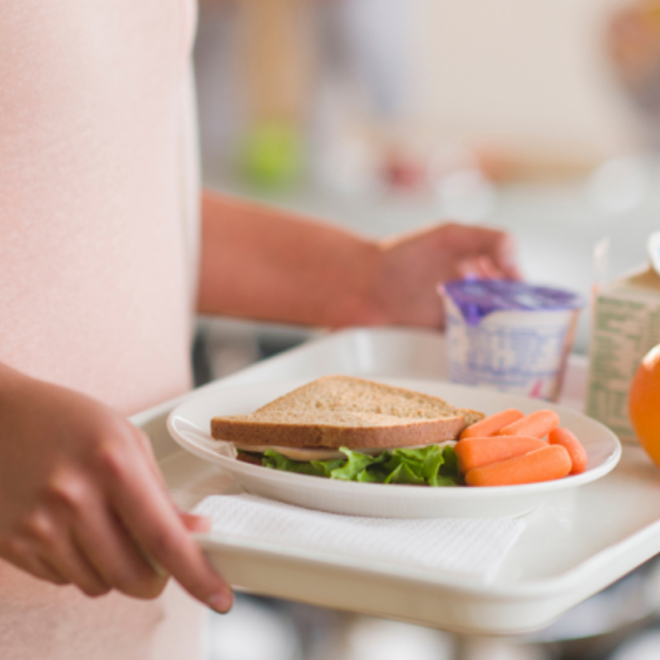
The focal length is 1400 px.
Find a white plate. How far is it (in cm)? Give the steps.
Pixel: (386, 494)
Opposite edges: (173, 438), (609, 471)
Size in pixels = sqrt((609 - 173)^2 + (471 - 438)^2) = 437 px
Actual size: about 20.4 cm
Depth = focal length * actual size / size in pixels = 1400 * 20.4 / 437 = 65.4 cm
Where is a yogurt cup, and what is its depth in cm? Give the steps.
Pixel: (509, 334)
Opposite edges: (446, 315), (569, 351)
Size in pixels = sqrt((569 - 446)^2 + (351 - 315)^2) = 128 px
Actual size: about 7.7 cm
Depth = focal length * actual size / size in pixels = 1400 * 7.7 / 128 = 84.2 cm
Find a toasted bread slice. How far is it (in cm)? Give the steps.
Pixel: (344, 419)
Opposite edges: (211, 423), (481, 416)
Size in pixels = sqrt((481 - 211)^2 + (423 - 416)^2) = 270 px
Actual size: about 13.5 cm
Depth = focal length * actual size / size in pixels = 1400 * 13.5 / 270 = 70.0 cm
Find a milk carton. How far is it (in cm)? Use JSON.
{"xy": [647, 321], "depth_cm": 79.6}
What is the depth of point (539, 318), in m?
0.830
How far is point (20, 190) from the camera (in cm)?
72.6
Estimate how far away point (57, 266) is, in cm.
74.3
